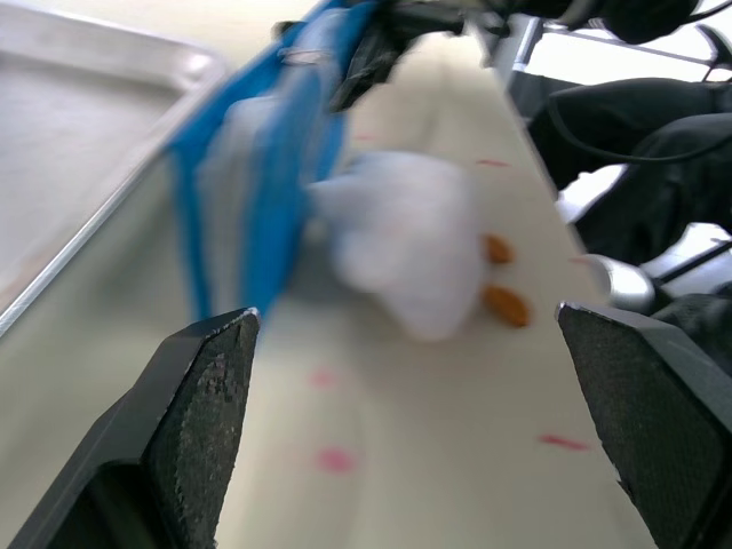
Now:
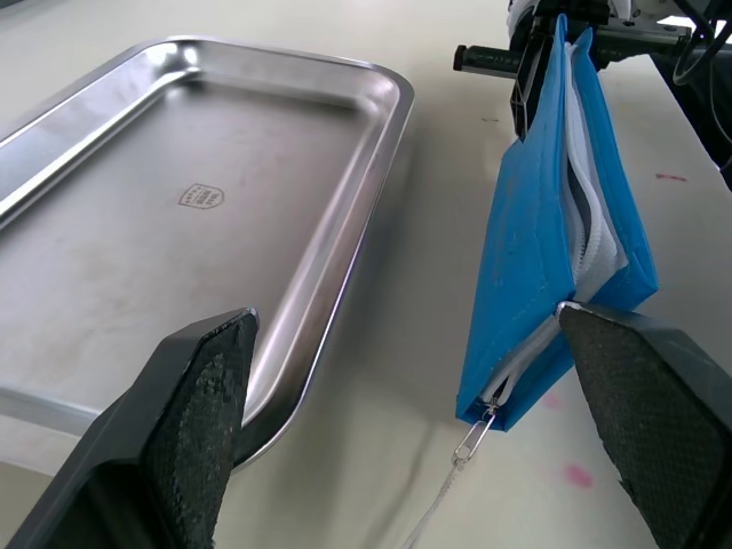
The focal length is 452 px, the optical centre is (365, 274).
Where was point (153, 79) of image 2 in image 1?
out of view
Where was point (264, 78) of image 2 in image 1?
[66, 50]
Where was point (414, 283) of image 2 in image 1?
hidden
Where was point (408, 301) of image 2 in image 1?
[173, 275]
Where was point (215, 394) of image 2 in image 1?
on the gripper
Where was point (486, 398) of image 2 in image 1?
hidden
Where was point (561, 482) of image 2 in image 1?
[313, 469]
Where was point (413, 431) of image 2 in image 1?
hidden
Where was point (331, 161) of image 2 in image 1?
[125, 136]
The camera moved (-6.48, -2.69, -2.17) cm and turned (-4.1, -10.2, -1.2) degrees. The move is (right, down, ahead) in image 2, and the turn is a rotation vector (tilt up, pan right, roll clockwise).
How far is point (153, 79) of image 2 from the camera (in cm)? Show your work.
Same point in image 1: out of view, so can't triangulate
Estimated depth ≈ 32.0 cm
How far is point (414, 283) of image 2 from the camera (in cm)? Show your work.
Same point in image 1: hidden, so can't triangulate
Estimated depth ≈ 22.1 cm
